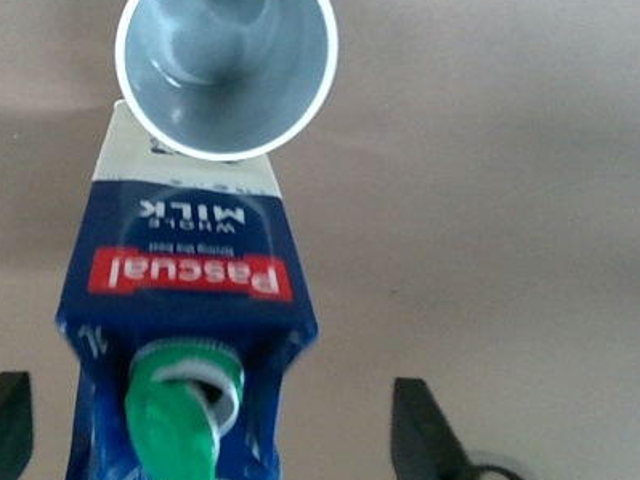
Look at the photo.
**In a straight line, how far is the cream-white cup @ (x=226, y=45) from the fingertips?**
201 millimetres

**distance camera the milk @ (x=182, y=349)**
154 millimetres

**Up or down, in the image from the gripper's camera, to point the fingers at the milk @ (x=182, y=349)?**
Up

**The gripper needs to line up with the milk @ (x=182, y=349); what side-to-side move does that take?**
7 millimetres to the left

